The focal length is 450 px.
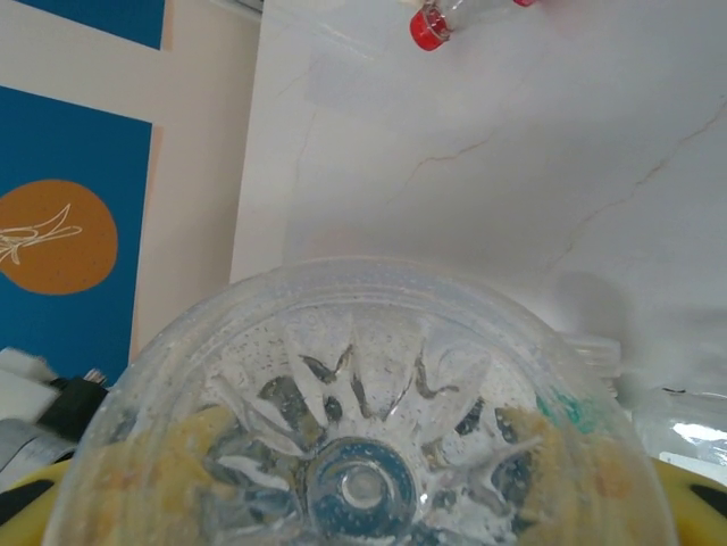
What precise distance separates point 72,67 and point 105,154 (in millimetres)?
117

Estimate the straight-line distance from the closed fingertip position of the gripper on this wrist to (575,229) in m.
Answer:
0.235

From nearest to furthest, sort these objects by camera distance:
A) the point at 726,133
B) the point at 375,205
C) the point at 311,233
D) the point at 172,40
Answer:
the point at 726,133 → the point at 375,205 → the point at 311,233 → the point at 172,40

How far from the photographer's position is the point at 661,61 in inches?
9.64

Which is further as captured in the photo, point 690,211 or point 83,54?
point 83,54

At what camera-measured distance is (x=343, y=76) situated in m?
0.496

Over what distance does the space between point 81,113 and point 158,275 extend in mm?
253

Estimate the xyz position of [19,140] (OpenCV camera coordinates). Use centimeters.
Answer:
(-44.7, -17.3, 57.8)

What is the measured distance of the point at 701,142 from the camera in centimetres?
22.8

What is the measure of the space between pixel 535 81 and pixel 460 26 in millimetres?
98

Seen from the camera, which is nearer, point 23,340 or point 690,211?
point 690,211

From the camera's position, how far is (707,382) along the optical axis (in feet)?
0.721

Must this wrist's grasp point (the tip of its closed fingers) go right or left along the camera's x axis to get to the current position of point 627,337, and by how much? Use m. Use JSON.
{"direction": "right", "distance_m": 0.149}

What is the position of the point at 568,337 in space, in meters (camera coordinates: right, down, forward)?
(0.126, 0.039, 0.270)

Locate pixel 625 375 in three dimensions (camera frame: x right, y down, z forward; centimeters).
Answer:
(14.9, 5.8, 24.9)

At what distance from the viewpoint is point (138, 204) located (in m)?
0.673

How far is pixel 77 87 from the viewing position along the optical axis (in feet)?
1.994

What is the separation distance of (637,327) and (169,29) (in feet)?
2.391

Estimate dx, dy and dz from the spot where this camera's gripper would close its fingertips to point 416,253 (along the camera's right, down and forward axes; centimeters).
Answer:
(4.7, -5.1, 29.5)

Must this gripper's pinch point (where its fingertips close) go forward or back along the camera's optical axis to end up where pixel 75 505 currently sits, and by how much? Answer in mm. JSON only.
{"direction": "back", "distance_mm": 36}

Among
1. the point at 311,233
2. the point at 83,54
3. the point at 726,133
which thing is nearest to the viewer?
the point at 726,133

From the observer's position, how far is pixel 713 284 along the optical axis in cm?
22.0

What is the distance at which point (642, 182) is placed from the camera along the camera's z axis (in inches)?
9.80

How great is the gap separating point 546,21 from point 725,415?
26.1 centimetres

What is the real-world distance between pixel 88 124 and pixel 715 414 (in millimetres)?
742

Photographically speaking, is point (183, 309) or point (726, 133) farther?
point (183, 309)

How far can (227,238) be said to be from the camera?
76.4 cm
